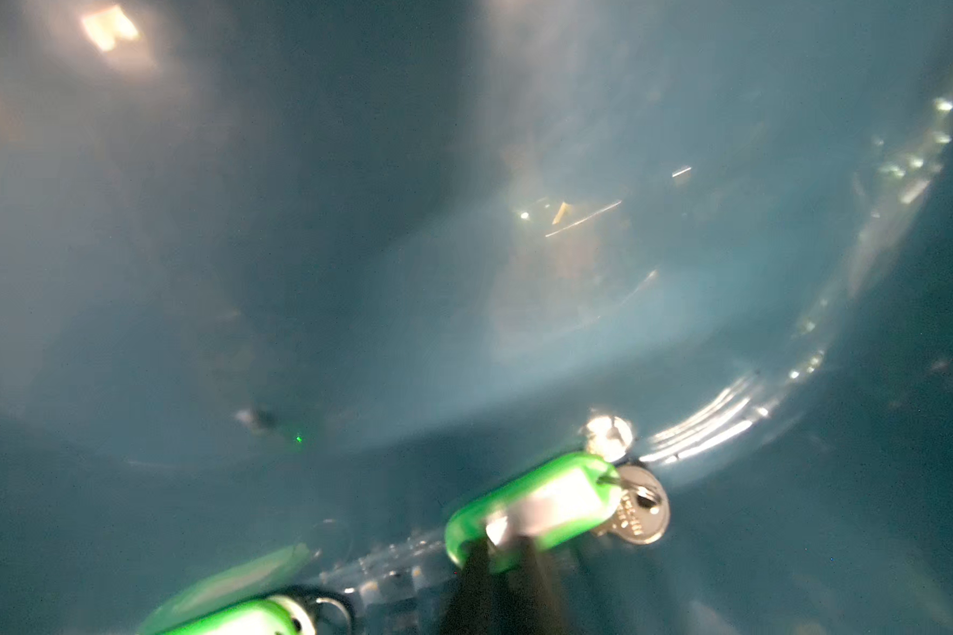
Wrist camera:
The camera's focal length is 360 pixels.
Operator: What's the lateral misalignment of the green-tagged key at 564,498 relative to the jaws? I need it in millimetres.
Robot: right 16 millimeters
